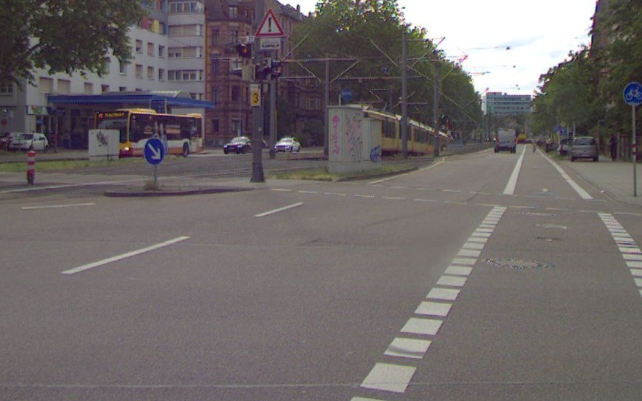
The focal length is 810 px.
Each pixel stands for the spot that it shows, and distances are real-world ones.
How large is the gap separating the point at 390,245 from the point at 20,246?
450 centimetres

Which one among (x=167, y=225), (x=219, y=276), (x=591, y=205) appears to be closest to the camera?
(x=219, y=276)

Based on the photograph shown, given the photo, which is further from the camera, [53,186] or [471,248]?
[53,186]

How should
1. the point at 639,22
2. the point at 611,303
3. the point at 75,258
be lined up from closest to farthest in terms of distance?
1. the point at 611,303
2. the point at 75,258
3. the point at 639,22

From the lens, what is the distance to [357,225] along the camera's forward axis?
1240 centimetres

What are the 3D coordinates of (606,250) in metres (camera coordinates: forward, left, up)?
(10.62, -3.48, -0.57)

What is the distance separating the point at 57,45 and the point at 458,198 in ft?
127

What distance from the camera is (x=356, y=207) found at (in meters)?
15.4

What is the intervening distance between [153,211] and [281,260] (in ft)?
16.2

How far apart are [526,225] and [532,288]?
5463mm

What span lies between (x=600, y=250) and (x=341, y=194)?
25.1 feet

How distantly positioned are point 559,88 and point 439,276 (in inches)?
2233

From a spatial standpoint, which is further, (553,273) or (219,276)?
(553,273)

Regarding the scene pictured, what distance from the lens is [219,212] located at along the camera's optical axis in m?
13.5

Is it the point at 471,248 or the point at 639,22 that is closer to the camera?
the point at 471,248

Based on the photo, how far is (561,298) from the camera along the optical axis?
7.42 metres

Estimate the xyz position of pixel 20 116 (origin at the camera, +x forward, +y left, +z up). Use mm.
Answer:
(71130, 27662, 7366)

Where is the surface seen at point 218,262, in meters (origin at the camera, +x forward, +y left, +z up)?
(8.57, 1.10, -0.63)

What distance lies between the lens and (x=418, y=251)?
9901 millimetres

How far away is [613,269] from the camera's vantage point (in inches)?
368

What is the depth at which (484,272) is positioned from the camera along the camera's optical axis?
8.68 metres

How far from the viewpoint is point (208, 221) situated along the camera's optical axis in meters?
12.1

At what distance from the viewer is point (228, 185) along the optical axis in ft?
60.8
